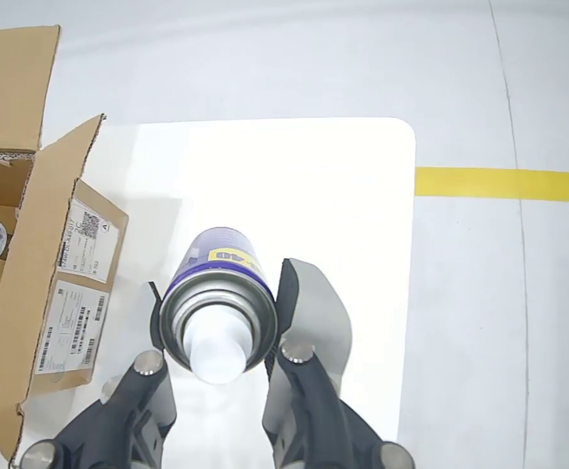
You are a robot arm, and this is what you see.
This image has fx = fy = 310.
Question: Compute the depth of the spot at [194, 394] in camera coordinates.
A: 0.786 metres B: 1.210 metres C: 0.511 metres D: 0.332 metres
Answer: D: 0.332 metres

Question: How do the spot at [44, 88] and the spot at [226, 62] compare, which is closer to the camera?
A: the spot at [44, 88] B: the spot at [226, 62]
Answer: A: the spot at [44, 88]

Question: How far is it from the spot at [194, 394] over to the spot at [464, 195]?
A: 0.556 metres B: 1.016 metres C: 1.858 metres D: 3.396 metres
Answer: B: 1.016 metres

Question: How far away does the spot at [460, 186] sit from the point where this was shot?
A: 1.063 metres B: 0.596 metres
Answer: A: 1.063 metres

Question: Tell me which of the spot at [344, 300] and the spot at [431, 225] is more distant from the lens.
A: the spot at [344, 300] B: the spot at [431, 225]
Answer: B: the spot at [431, 225]

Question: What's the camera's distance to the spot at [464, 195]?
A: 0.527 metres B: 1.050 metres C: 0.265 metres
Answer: B: 1.050 metres

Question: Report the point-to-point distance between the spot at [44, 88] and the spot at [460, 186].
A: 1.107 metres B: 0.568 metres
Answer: A: 1.107 metres

